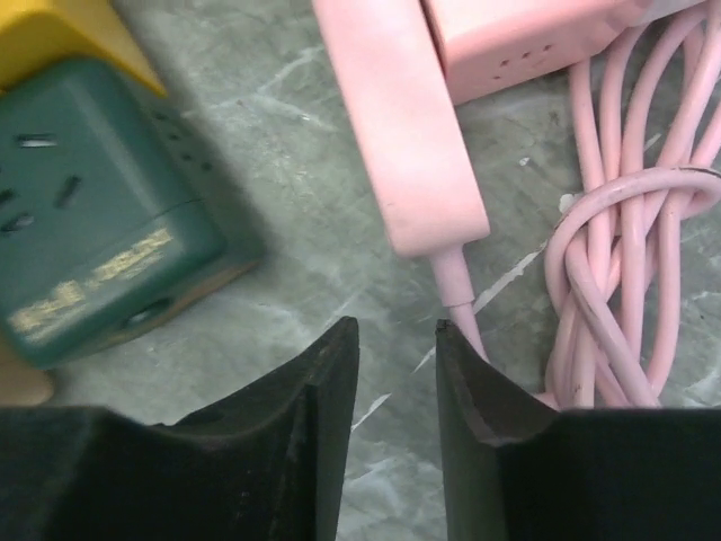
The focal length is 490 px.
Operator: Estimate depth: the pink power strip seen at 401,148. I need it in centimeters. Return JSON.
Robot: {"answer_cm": 12.4}
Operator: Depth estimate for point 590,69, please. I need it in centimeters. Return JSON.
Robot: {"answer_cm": 17.4}
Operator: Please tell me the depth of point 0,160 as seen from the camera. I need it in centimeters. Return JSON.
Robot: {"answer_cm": 12.2}
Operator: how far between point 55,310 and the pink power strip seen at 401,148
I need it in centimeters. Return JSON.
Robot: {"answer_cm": 9.3}
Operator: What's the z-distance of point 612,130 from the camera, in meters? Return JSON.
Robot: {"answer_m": 0.161}
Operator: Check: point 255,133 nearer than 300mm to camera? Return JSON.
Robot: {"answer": true}
